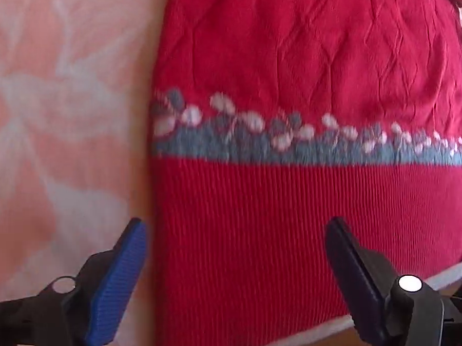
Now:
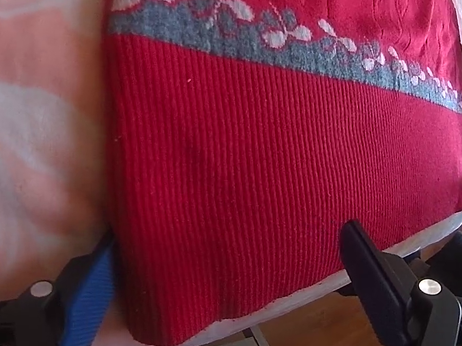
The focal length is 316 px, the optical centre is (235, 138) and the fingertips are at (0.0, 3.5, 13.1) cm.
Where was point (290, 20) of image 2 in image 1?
[296, 122]
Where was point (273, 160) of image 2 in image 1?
[278, 239]
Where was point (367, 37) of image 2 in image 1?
[369, 121]
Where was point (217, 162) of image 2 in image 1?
[234, 246]
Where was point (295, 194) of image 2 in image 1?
[297, 261]
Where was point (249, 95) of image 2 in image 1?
[259, 192]
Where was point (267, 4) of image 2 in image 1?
[276, 111]
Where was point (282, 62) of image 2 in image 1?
[287, 161]
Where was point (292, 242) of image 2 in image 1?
[293, 296]
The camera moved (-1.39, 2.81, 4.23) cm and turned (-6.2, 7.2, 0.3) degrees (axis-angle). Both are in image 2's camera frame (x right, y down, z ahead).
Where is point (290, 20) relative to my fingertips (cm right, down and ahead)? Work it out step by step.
Match in image 1: (296, 122)
Lens distortion: too large to triangulate
Depth ~ 14.5 cm
Right of the camera ~ 2.7 cm
Down from the camera ~ -5.8 cm
From the fingertips = (right, down, depth) - fingertips = (2.7, -5.8, 14.5) - (0.0, 3.5, 13.1) = (2.7, -9.3, 1.4) cm
Between the fingers? no
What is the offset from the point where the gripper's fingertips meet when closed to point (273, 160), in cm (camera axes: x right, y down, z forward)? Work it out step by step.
Match in image 1: (278, 239)
Lens distortion: too large to triangulate
Depth ~ 13.1 cm
Right of the camera = (x - centre x) * depth / focal length = (273 - 235) * 13.1 / 316 = 1.6 cm
Down from the camera = (y - centre y) * depth / focal length = (160 - 138) * 13.1 / 316 = 0.9 cm
From the fingertips = (right, down, depth) - fingertips = (1.6, 0.9, 13.1) - (0.0, 3.5, 13.1) = (1.6, -2.6, 0.0) cm
Between the fingers? no
